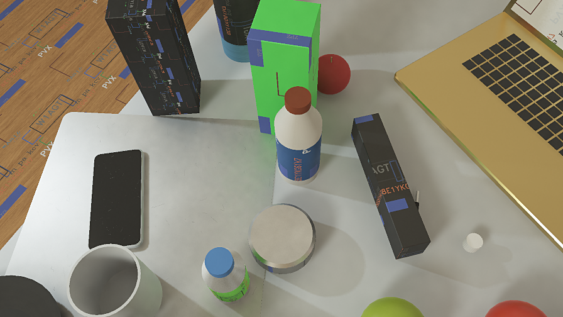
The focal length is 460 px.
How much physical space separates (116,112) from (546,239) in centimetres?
132.8

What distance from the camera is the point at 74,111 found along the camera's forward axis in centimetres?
155.9

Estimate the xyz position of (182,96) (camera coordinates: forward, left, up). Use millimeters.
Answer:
(673, 143, 90)

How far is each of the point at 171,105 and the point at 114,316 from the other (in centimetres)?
31.7

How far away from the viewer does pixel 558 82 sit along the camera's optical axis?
70.0 cm

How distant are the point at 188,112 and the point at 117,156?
0.12m

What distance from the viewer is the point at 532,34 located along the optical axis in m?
0.75

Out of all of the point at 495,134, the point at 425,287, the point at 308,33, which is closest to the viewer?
the point at 308,33

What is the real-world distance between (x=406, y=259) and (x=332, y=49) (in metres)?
0.36

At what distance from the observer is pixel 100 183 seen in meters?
0.65

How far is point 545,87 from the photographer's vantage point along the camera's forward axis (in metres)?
0.69

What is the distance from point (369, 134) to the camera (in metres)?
0.63

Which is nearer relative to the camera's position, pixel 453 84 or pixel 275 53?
pixel 275 53

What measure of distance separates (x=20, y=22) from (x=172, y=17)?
1.52 m

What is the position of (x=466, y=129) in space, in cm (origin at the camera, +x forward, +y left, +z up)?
(66.7, -26.5, 4.2)

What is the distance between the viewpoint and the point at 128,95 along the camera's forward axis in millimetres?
1581

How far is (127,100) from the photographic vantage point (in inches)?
61.84

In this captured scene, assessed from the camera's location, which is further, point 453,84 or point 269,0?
point 453,84

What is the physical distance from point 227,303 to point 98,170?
0.879ft

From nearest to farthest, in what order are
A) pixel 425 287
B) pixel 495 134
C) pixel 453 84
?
1. pixel 425 287
2. pixel 495 134
3. pixel 453 84

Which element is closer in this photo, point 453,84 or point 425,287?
point 425,287

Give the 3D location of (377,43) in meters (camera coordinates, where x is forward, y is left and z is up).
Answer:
(0.768, -0.159, 0.190)

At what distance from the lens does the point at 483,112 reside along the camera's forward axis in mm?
680
